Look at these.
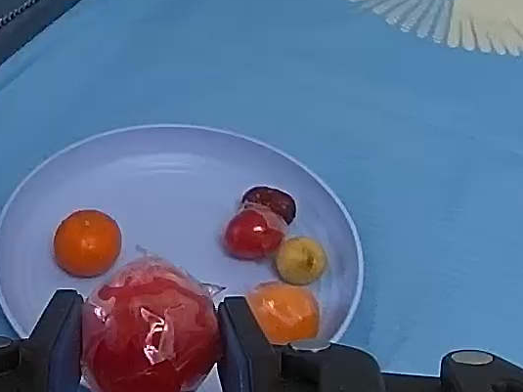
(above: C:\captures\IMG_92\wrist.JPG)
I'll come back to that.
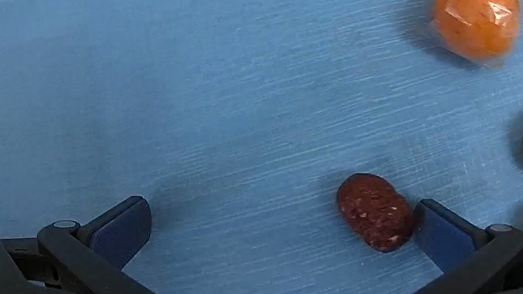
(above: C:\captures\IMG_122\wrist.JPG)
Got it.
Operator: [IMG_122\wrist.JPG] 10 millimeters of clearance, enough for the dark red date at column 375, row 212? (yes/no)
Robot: No.
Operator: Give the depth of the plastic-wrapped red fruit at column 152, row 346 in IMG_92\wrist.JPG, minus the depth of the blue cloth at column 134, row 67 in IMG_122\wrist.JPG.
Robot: -41 millimeters.
